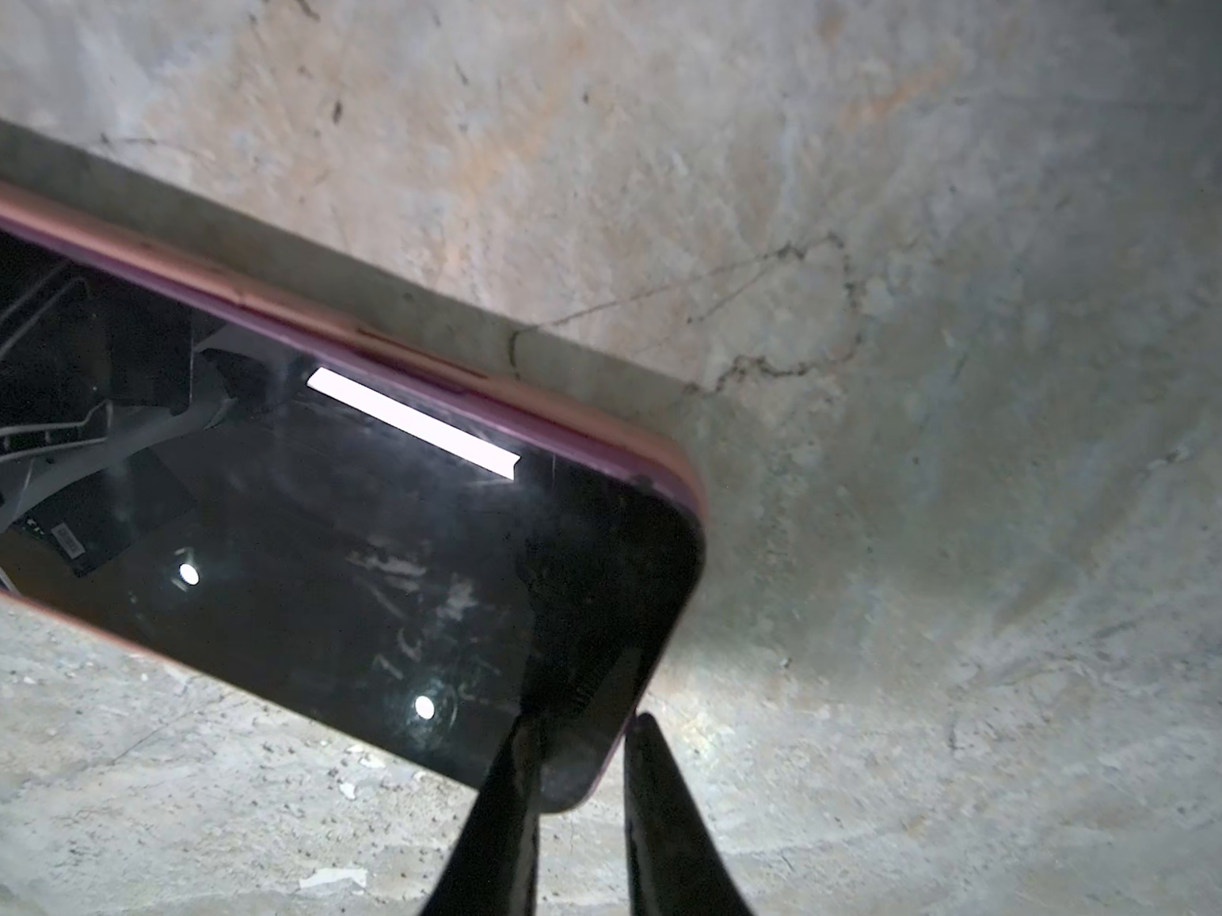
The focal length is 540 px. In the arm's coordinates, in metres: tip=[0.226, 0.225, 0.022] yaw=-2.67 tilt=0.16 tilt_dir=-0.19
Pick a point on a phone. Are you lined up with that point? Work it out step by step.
Phone: pixel (317, 512)
Spot straight below the gripper: (583, 663)
Error right in the picture ≈ -0.043 m
Error up in the picture ≈ 0.040 m
Picture right, in the arm's axes = (cos(yaw), sin(yaw)) = (cos(-2.67), sin(-2.67)) = (-0.891, -0.454)
Picture up, in the arm's axes = (-sin(yaw), cos(yaw)) = (0.454, -0.891)
Move = error right × picture right + error up × picture up = -0.043 × (-0.891, -0.454) + 0.040 × (0.454, -0.891) = (0.056, -0.016) m
Goal = tip + move = (0.226, 0.225) + (0.056, -0.016) = (0.282, 0.209) m
Length of the move = √(0.056² + (-0.016)²) = 0.058 m
Lined up (within 0.02 m)? 0.058 ≥ 0.02, so no
